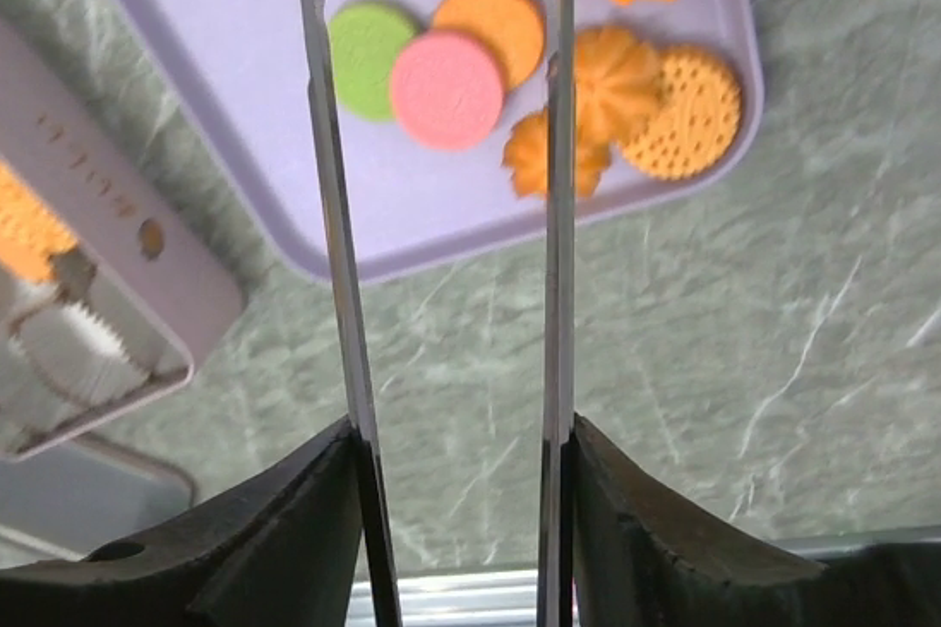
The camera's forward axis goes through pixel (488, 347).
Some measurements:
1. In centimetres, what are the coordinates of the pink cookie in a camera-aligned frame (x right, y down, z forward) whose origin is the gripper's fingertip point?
(-1.0, -12.0, 10.3)
